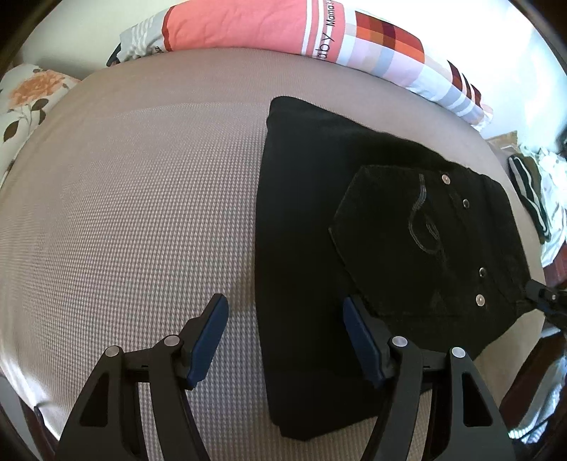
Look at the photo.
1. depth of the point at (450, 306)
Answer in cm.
Estimated at 11.9cm.
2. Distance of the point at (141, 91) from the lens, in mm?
I'd estimate 209mm.
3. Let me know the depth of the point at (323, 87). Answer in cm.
About 27.0cm from the camera.
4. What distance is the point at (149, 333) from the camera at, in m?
Maybe 0.107m.
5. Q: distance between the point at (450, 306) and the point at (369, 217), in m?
Around 0.091m, point to point.
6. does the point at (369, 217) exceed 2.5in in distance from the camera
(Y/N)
Y.
